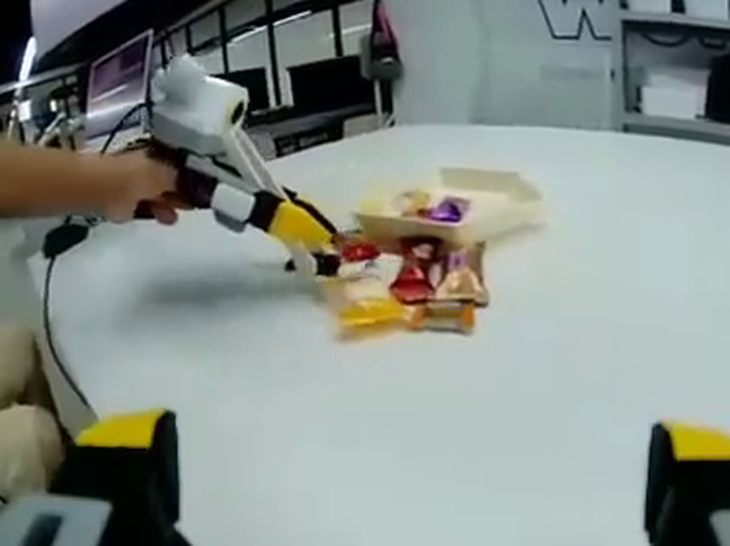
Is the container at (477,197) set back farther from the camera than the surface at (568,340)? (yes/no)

yes

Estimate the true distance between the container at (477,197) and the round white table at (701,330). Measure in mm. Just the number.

323

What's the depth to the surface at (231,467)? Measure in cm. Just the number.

18.4

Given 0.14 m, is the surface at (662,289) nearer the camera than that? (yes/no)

no

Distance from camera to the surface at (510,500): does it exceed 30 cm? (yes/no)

no

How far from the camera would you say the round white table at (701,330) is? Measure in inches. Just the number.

8.1

